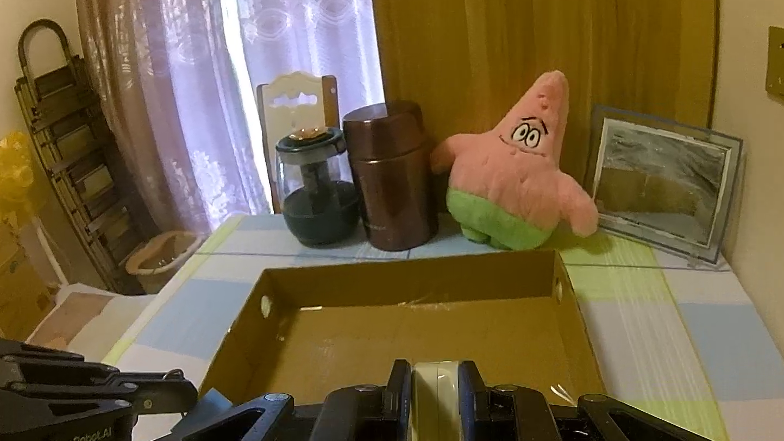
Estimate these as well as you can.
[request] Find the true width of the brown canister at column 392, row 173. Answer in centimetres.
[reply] Maybe 10.4 centimetres.
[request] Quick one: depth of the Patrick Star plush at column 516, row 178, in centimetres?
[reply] Approximately 46.9 centimetres.
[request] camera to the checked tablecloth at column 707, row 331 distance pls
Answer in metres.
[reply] That's 0.376 metres.
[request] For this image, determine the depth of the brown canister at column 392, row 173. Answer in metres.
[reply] Depth: 0.513 metres.
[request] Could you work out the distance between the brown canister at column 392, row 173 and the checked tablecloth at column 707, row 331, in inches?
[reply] My estimate is 16.8 inches.
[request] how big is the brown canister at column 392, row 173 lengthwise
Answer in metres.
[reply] Around 0.206 metres long.
